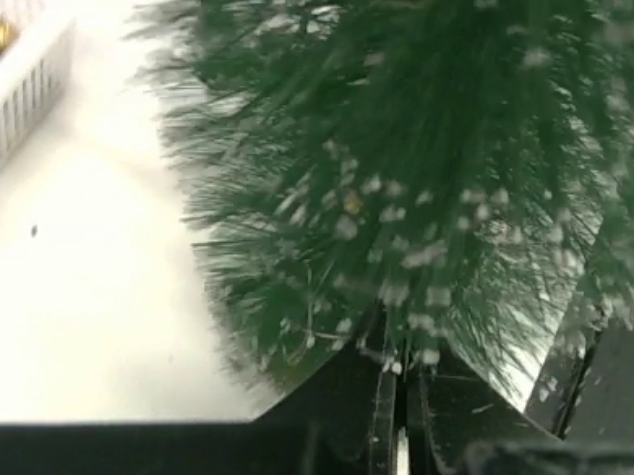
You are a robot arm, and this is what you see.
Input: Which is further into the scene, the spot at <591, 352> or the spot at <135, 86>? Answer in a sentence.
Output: Between the spot at <591, 352> and the spot at <135, 86>, the greater distance from the camera belongs to the spot at <135, 86>.
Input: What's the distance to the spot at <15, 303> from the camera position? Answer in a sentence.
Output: The spot at <15, 303> appears at a camera distance of 415mm.
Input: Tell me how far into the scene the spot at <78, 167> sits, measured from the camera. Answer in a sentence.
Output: The spot at <78, 167> sits 475mm from the camera.
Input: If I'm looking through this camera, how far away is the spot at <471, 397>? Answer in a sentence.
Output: Measured from the camera, the spot at <471, 397> is 85mm away.
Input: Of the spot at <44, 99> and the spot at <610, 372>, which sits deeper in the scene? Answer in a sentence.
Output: Between the spot at <44, 99> and the spot at <610, 372>, the more distant from the lens is the spot at <44, 99>.
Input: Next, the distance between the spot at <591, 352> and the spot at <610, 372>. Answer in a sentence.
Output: The 3D distance between the spot at <591, 352> and the spot at <610, 372> comes to 18mm.
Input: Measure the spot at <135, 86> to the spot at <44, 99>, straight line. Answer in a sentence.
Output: Measured in 3D, the distance from the spot at <135, 86> to the spot at <44, 99> is 68mm.
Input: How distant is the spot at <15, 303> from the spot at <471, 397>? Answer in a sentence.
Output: The Euclidean distance from the spot at <471, 397> to the spot at <15, 303> measures 389mm.
